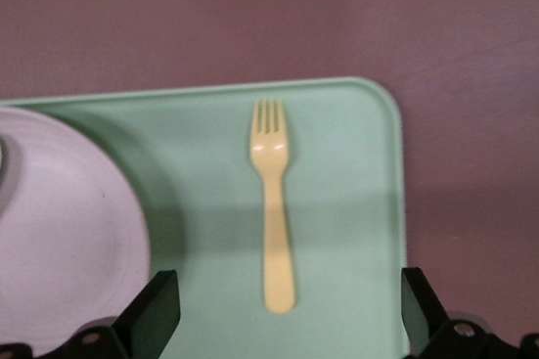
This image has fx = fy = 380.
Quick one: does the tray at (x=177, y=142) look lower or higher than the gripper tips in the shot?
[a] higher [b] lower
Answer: a
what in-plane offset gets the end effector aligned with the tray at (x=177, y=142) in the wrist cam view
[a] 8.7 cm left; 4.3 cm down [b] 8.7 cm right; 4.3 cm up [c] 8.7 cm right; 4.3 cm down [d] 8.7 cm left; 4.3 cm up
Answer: d
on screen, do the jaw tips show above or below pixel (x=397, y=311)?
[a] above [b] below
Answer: a
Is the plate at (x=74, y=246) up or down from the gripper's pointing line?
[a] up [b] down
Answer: b
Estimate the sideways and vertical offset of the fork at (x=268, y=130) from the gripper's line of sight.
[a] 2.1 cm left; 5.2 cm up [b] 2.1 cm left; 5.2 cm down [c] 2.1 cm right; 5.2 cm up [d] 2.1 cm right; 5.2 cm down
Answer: a
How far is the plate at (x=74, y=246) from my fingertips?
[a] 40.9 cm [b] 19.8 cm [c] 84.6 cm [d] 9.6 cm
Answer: b
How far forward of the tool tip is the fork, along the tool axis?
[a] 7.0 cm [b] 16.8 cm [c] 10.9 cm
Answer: c
